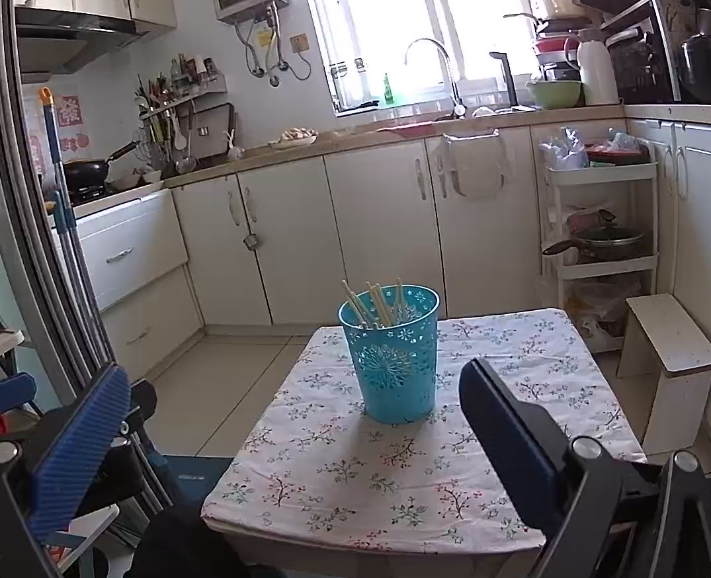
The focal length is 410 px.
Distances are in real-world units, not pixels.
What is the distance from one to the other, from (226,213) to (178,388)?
73.4cm

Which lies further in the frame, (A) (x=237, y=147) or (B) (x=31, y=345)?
(A) (x=237, y=147)

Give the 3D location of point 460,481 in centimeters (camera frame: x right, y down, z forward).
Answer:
(12.3, 21.7, 41.3)

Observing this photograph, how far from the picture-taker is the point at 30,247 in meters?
0.45

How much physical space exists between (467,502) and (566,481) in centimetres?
36.7

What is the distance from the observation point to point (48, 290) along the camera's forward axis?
48.1 centimetres

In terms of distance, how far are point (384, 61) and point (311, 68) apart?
14.10 inches

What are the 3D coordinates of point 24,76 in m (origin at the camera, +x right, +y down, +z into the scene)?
(-1.502, -0.969, 1.217)

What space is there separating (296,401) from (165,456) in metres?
0.75

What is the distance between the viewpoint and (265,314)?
1724mm

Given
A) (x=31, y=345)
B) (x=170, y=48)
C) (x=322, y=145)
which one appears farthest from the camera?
(x=170, y=48)

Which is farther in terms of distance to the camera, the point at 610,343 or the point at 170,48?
the point at 170,48

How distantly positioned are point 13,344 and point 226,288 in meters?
1.36

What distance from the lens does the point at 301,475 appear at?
462 millimetres

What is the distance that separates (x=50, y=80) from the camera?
1.39 metres

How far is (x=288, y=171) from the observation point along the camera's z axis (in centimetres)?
144.4

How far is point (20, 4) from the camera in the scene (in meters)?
0.84

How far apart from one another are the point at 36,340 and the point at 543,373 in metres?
0.78

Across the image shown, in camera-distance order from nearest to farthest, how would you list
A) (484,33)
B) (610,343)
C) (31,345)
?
1. (31,345)
2. (610,343)
3. (484,33)

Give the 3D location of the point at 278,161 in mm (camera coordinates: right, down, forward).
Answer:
(-281, -474, 1439)

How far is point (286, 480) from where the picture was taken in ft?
1.49

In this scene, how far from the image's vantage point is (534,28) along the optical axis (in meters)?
1.44

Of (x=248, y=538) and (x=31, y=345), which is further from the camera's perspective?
(x=31, y=345)
